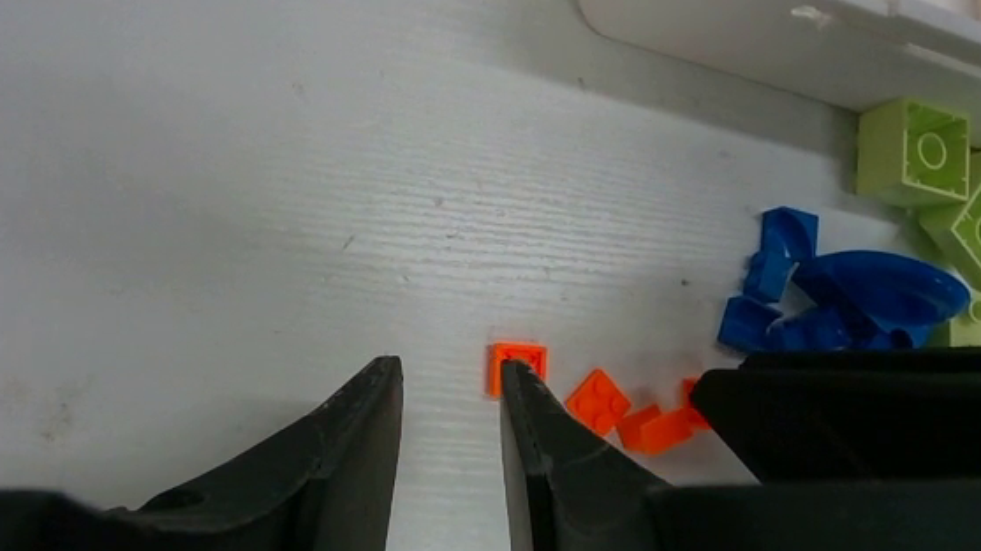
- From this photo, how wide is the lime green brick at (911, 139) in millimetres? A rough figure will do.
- 37 millimetres
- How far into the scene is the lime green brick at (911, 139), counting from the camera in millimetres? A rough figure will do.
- 241 millimetres
